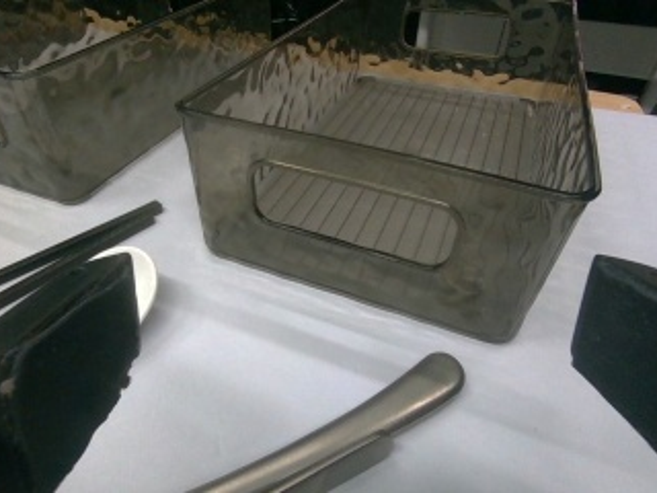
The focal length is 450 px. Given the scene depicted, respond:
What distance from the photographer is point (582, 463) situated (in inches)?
5.97

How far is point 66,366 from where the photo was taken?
6.1 centimetres

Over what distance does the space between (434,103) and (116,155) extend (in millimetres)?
244

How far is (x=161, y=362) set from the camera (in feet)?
0.576

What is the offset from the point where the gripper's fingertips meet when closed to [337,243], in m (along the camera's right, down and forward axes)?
(0.000, -0.008, 0.072)

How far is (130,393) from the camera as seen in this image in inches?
6.49

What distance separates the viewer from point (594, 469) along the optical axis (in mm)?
150

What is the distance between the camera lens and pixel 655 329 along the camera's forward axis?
0.229 ft

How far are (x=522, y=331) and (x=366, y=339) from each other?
6.7 cm

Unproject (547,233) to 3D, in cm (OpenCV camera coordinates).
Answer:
(7.0, -0.4, 14.6)

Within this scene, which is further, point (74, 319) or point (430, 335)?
point (430, 335)

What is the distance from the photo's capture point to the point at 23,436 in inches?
2.08

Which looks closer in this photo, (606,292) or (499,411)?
(606,292)

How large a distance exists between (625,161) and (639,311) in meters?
0.284

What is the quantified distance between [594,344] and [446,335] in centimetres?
11.0

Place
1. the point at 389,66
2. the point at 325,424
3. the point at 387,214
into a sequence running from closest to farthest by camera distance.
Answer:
1. the point at 325,424
2. the point at 387,214
3. the point at 389,66

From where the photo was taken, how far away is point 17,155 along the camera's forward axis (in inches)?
9.28

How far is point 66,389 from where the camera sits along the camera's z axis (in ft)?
0.200

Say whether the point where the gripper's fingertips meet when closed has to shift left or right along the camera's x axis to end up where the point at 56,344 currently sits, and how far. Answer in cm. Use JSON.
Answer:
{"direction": "left", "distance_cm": 4.1}

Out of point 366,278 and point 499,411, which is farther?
point 366,278

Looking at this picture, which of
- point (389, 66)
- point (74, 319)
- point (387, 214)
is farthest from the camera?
point (389, 66)

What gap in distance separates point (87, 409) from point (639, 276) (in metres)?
0.090

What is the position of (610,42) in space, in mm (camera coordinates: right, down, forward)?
(903, -655, 1458)

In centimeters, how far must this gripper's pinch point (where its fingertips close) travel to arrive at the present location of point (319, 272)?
8.7

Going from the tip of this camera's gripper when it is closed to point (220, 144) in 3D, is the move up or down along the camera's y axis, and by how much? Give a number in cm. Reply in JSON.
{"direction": "up", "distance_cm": 4.7}

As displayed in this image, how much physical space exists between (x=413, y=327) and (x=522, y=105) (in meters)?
0.254

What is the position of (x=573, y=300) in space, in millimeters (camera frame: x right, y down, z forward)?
(112, 25, 208)
